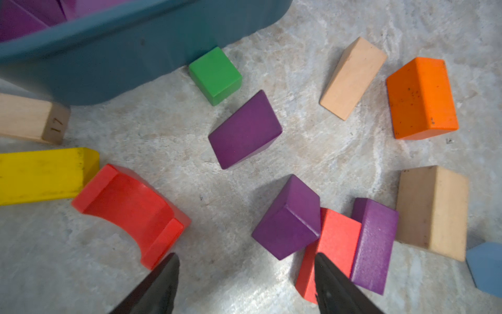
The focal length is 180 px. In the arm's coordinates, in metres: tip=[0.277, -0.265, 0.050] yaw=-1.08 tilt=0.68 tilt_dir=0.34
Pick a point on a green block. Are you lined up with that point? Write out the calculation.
Green block: pixel (215, 75)
Going straight down, the gripper lands at: (241, 241)
Offset right in the picture ≈ -0.022 m
Offset up in the picture ≈ 0.115 m
Picture right, in the arm's axes = (cos(yaw), sin(yaw)) = (cos(-1.08), sin(-1.08)) = (0.471, -0.882)
Picture up, in the arm's axes = (-sin(yaw), cos(yaw)) = (0.882, 0.471)
Move = offset right × picture right + offset up × picture up = -0.022 × (0.471, -0.882) + 0.115 × (0.882, 0.471) = (0.091, 0.074) m
New position = tip + move = (0.277, -0.265) + (0.091, 0.074) = (0.368, -0.191) m
Length of the move = √(0.091² + 0.074²) = 0.117 m
Lined up (within 0.02 m)? 0.117 ≥ 0.02, so no
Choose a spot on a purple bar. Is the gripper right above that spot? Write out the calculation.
Purple bar: pixel (373, 245)
Going straight down, the gripper lands at: (241, 241)
Offset right in the picture ≈ 0.097 m
Offset up in the picture ≈ -0.002 m
Picture right, in the arm's axes = (cos(yaw), sin(yaw)) = (cos(-1.08), sin(-1.08)) = (0.471, -0.882)
Picture up, in the arm's axes = (-sin(yaw), cos(yaw)) = (0.882, 0.471)
Move = offset right × picture right + offset up × picture up = 0.097 × (0.471, -0.882) + (-0.002) × (0.882, 0.471) = (0.044, -0.086) m
New position = tip + move = (0.277, -0.265) + (0.044, -0.086) = (0.321, -0.351) m
Length of the move = √(0.044² + (-0.086)²) = 0.097 m
Lined up (within 0.02 m)? 0.097 ≥ 0.02, so no
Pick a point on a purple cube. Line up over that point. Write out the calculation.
Purple cube: pixel (288, 217)
Going straight down, the gripper lands at: (241, 241)
Offset right in the picture ≈ 0.027 m
Offset up in the picture ≈ 0.019 m
Picture right, in the arm's axes = (cos(yaw), sin(yaw)) = (cos(-1.08), sin(-1.08)) = (0.471, -0.882)
Picture up, in the arm's axes = (-sin(yaw), cos(yaw)) = (0.882, 0.471)
Move = offset right × picture right + offset up × picture up = 0.027 × (0.471, -0.882) + 0.019 × (0.882, 0.471) = (0.029, -0.015) m
New position = tip + move = (0.277, -0.265) + (0.029, -0.015) = (0.306, -0.280) m
Length of the move = √(0.029² + (-0.015)²) = 0.033 m
Lined up before the move (within 0.02 m)? 0.033 ≥ 0.02, so no
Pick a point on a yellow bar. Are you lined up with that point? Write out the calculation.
Yellow bar: pixel (43, 175)
Going straight down, the gripper lands at: (241, 241)
Offset right in the picture ≈ -0.123 m
Offset up in the picture ≈ 0.043 m
Picture right, in the arm's axes = (cos(yaw), sin(yaw)) = (cos(-1.08), sin(-1.08)) = (0.471, -0.882)
Picture up, in the arm's axes = (-sin(yaw), cos(yaw)) = (0.882, 0.471)
Move = offset right × picture right + offset up × picture up = -0.123 × (0.471, -0.882) + 0.043 × (0.882, 0.471) = (-0.020, 0.129) m
New position = tip + move = (0.277, -0.265) + (-0.020, 0.129) = (0.257, -0.136) m
Length of the move = √((-0.020)² + 0.129²) = 0.131 m
Lined up (within 0.02 m)? 0.131 ≥ 0.02, so no
